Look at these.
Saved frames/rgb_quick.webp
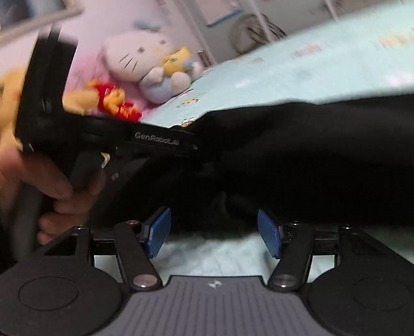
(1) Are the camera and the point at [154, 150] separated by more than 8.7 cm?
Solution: yes
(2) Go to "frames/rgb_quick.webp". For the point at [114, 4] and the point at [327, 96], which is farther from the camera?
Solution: point at [114, 4]
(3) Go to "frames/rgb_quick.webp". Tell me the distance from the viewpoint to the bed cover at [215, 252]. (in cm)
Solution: 17.6
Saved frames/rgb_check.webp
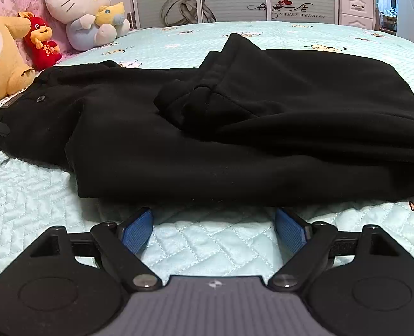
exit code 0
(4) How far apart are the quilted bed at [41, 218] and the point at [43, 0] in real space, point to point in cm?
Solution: 138.8
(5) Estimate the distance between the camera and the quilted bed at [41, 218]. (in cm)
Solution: 15.1
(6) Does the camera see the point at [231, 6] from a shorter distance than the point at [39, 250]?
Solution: no
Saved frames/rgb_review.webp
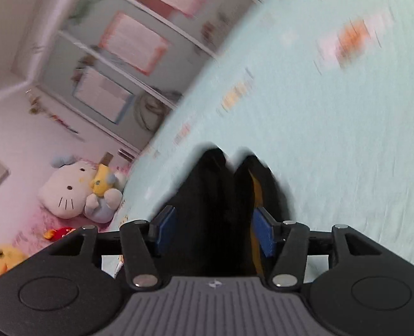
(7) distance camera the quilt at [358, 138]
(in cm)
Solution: 15.6
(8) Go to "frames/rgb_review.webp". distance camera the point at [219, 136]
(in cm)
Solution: 45.4
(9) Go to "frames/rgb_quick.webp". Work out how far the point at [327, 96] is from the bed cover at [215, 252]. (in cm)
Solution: 27.8
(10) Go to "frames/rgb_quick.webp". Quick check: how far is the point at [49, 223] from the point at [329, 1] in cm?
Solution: 226.5
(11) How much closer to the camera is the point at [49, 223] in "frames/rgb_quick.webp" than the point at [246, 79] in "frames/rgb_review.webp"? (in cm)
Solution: 34.5
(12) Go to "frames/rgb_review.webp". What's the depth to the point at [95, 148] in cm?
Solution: 220.6
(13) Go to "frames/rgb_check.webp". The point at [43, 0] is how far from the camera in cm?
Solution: 80.9
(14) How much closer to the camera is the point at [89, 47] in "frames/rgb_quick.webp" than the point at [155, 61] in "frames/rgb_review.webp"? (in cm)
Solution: 86.3
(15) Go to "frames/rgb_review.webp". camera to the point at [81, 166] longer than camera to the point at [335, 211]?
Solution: yes
